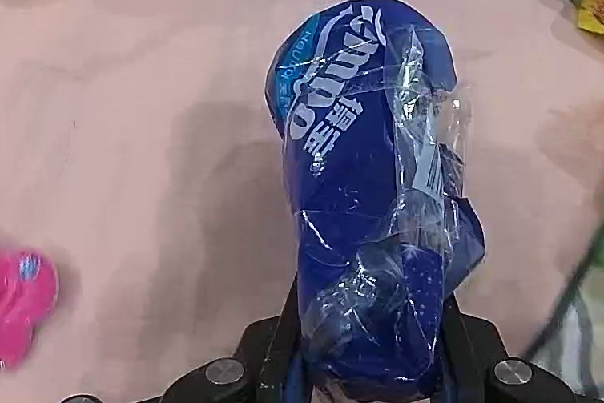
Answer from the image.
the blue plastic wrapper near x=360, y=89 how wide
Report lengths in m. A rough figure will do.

0.04 metres

